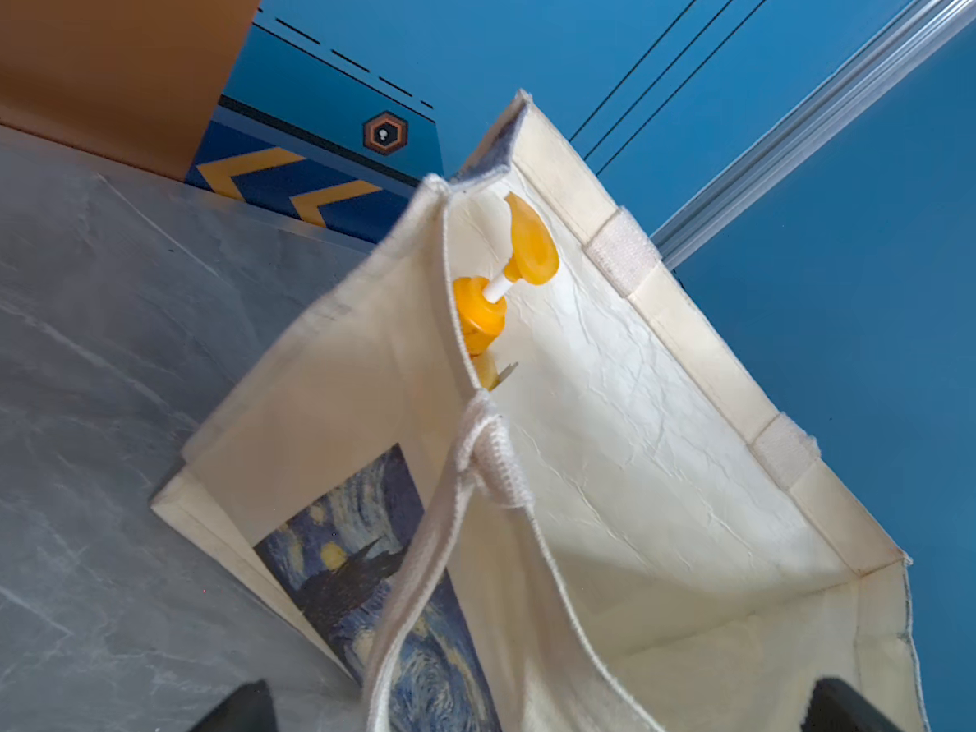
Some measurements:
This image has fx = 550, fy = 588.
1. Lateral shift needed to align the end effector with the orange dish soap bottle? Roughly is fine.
6 millimetres left
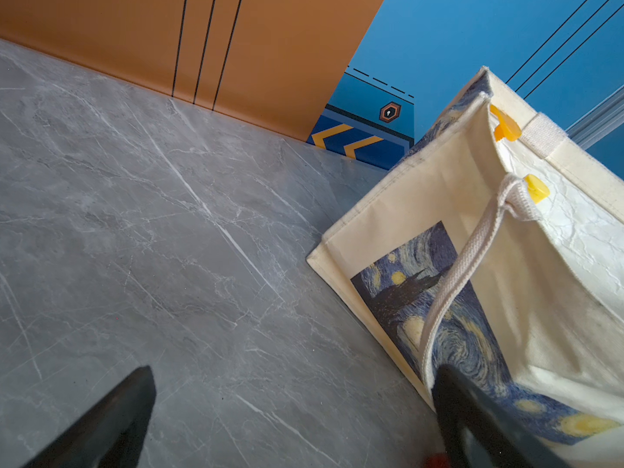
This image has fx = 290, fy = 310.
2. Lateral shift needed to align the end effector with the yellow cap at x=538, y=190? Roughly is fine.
244 millimetres right
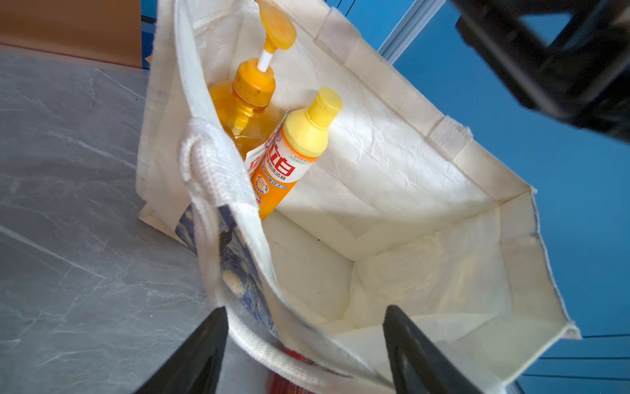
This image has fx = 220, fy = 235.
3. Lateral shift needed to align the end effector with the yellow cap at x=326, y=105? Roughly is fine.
17 millimetres right
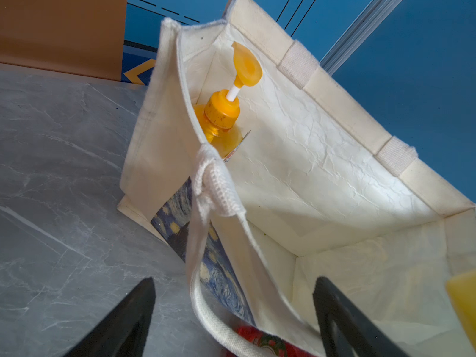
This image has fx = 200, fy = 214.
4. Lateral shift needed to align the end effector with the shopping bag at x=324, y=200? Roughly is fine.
138 millimetres right
